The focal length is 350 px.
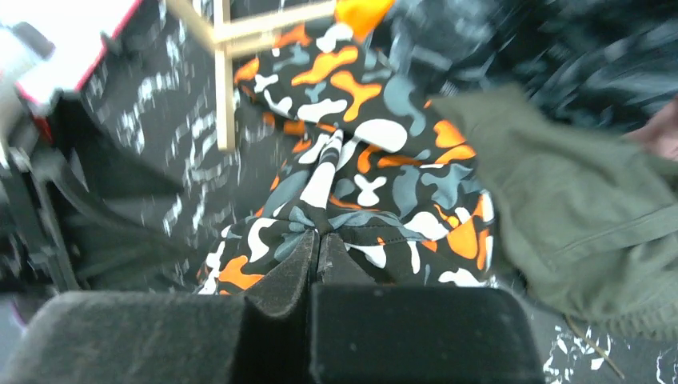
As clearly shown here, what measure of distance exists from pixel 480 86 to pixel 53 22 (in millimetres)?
543

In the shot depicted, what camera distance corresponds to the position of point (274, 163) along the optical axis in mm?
434

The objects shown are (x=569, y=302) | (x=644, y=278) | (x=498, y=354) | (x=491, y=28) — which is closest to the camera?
(x=498, y=354)

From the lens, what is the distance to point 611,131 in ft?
0.96

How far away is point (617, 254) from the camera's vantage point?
0.27m

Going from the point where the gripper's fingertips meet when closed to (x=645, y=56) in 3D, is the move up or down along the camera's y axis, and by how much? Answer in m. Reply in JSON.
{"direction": "up", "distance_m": 0.102}

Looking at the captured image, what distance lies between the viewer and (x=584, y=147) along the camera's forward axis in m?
0.28

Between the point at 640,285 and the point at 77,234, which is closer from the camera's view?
the point at 77,234

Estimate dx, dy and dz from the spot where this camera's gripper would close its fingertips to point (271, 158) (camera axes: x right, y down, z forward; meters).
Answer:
(-0.078, -0.064, 0.287)

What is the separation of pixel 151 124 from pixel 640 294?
0.56 metres

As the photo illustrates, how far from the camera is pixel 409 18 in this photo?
0.38 m

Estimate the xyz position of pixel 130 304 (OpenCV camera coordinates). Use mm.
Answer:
(-20, 10, 33)

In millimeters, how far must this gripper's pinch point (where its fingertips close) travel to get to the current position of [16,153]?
182

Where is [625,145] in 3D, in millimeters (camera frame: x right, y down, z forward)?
(233, -41, 279)

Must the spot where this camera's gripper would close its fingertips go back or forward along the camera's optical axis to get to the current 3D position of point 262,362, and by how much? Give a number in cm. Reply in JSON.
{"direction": "back", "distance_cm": 10.3}

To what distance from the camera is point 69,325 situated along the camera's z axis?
32 mm

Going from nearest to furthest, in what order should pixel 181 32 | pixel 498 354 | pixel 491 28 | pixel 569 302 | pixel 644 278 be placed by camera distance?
pixel 498 354 < pixel 644 278 < pixel 569 302 < pixel 491 28 < pixel 181 32

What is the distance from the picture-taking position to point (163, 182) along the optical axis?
326 mm

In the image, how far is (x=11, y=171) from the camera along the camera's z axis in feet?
0.62

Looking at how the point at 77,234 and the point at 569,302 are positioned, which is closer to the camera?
the point at 77,234

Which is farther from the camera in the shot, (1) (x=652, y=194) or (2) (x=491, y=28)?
(2) (x=491, y=28)

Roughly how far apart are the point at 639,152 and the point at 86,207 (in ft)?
1.33

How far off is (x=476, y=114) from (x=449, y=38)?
0.12 meters

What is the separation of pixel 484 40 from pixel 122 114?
0.48 m

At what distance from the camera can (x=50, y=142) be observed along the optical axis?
228 millimetres

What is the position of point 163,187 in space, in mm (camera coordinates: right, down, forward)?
(-168, -8, 329)

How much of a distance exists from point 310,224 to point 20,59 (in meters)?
0.18
